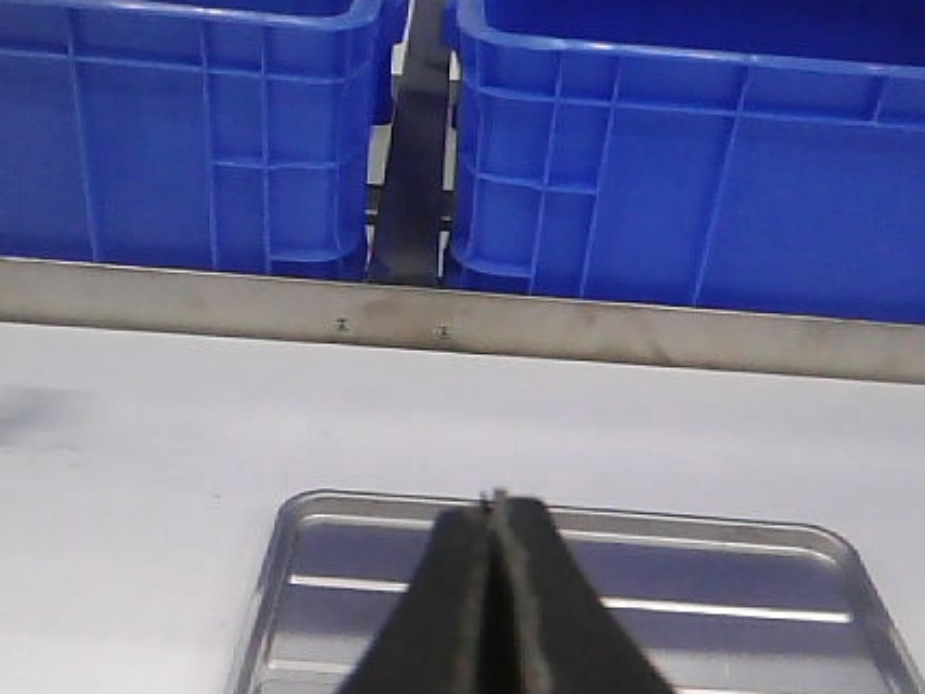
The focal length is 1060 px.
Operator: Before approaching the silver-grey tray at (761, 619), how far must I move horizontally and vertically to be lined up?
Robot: 10.5 cm right; 18.8 cm down
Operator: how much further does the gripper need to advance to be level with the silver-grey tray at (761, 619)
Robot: 24.0 cm
